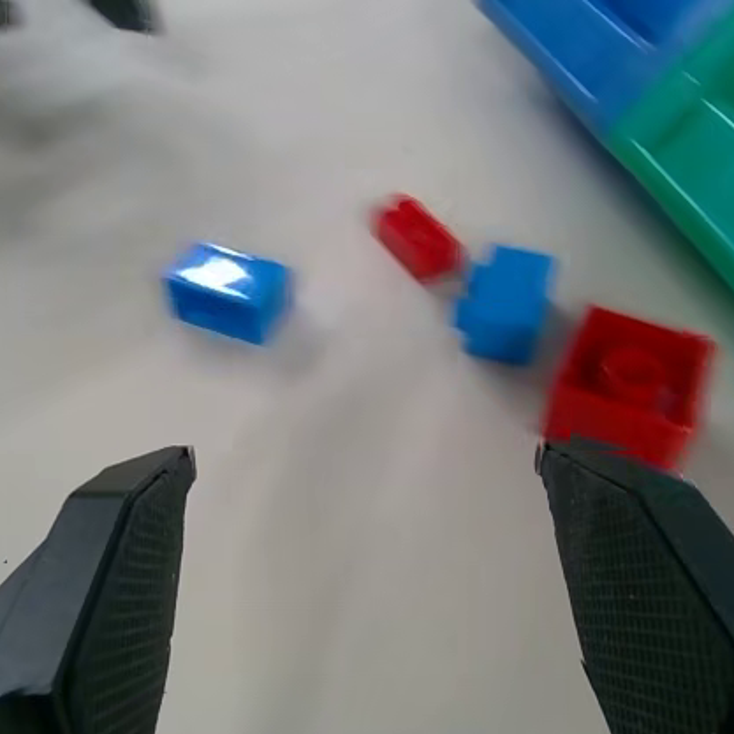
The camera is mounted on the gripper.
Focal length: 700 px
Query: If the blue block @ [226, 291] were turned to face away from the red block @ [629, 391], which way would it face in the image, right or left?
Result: Left
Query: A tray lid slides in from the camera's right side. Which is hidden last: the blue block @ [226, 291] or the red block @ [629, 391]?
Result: The blue block
